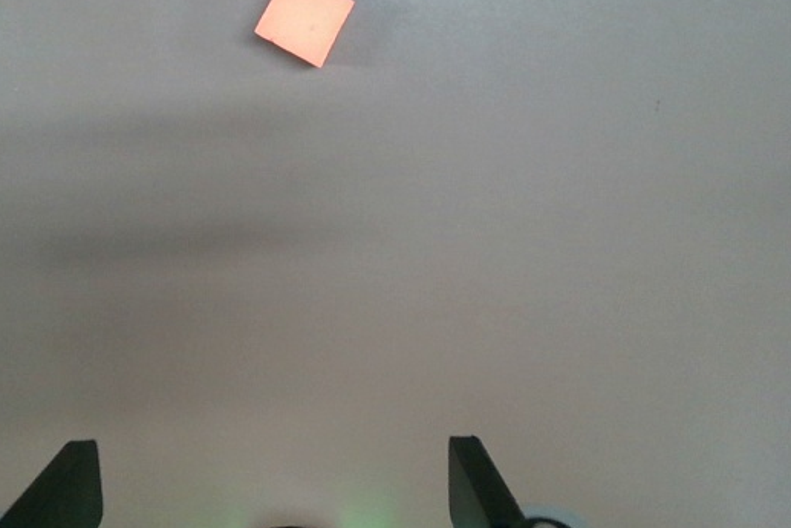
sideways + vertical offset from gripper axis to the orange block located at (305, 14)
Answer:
You'd move 6 mm right and 197 mm up.
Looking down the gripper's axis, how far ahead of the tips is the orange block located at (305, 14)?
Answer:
It's 342 mm.
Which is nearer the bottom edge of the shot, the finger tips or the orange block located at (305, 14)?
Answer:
The finger tips are closer to the bottom edge than the orange block located at (305, 14).
